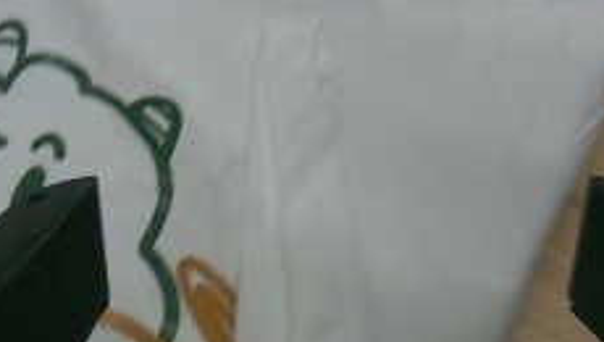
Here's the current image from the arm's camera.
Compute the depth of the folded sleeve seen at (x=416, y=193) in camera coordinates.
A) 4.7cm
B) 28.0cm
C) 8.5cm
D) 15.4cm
D)
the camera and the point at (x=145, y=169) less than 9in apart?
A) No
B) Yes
B)
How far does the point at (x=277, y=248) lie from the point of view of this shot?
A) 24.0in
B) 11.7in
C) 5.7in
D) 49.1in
C)
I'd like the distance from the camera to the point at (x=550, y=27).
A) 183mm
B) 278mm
A)
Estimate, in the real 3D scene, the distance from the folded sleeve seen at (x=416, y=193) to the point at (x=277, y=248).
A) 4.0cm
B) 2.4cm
A)
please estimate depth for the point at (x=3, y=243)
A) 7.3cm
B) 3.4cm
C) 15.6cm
A)
